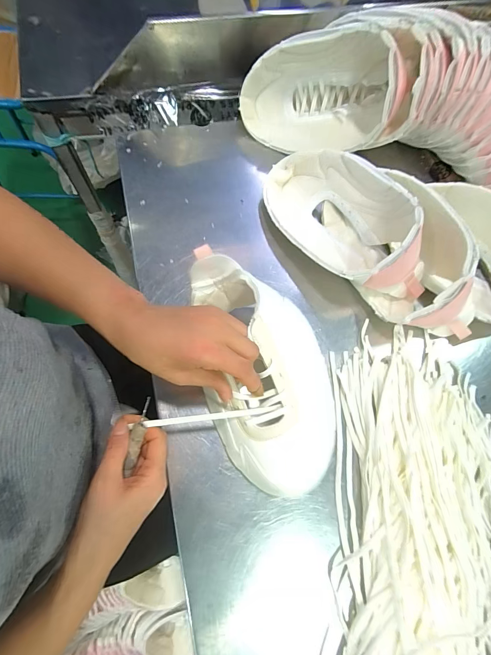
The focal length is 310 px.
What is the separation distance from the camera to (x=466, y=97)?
433 mm

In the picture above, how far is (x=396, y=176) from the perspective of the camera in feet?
1.302

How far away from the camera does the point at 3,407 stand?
0.200 m

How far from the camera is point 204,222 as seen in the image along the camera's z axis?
0.445 metres

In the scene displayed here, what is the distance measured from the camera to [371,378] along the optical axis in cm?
39.0

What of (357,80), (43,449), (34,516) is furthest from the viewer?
(357,80)

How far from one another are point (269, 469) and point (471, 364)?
31.5cm

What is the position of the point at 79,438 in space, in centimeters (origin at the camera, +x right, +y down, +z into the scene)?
(-15.9, 10.6, 30.2)

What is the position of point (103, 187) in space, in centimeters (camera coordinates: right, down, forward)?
(-47.0, -46.3, 104.2)

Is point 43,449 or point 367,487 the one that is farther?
point 367,487

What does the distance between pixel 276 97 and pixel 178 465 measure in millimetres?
547

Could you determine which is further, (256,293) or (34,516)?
(256,293)

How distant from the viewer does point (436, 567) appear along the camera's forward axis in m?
0.314

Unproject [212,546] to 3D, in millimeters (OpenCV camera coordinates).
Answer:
(-34, 229, 329)

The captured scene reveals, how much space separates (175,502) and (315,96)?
0.594 meters

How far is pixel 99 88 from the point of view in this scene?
48.3 centimetres

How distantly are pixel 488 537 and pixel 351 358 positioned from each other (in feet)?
0.785

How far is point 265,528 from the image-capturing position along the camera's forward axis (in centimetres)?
33.5

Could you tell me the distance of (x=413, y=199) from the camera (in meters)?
0.373

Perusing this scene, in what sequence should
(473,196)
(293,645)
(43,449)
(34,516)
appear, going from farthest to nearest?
(473,196) > (293,645) > (43,449) > (34,516)

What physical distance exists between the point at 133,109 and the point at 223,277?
0.380 meters

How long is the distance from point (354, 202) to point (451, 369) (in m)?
0.257

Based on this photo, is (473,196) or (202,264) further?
(473,196)
